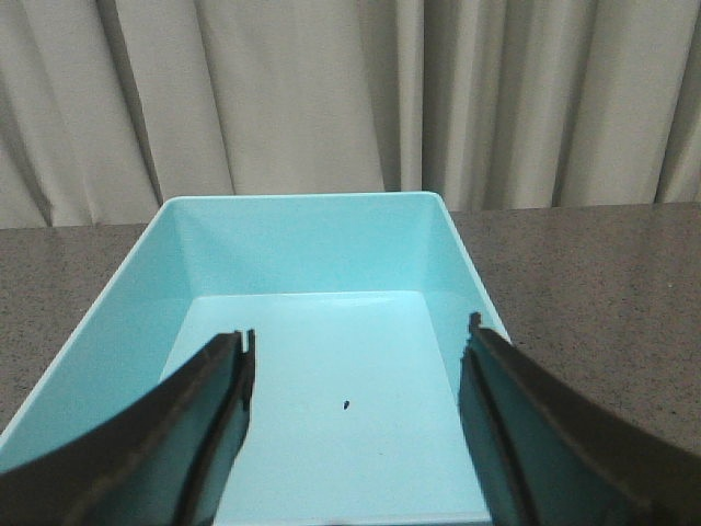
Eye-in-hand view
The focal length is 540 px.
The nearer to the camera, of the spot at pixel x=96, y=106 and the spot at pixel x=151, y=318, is the spot at pixel x=151, y=318.
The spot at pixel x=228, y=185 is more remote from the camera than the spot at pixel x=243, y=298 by 146 millimetres.
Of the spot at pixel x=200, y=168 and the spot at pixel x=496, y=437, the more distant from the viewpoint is the spot at pixel x=200, y=168.
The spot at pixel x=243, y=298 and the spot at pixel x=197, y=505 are 429 millimetres apart.
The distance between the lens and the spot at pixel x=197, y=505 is 88 millimetres.
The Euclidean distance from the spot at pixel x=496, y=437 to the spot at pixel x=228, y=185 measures 594 millimetres.
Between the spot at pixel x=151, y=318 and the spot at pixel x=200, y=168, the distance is 267 millimetres.
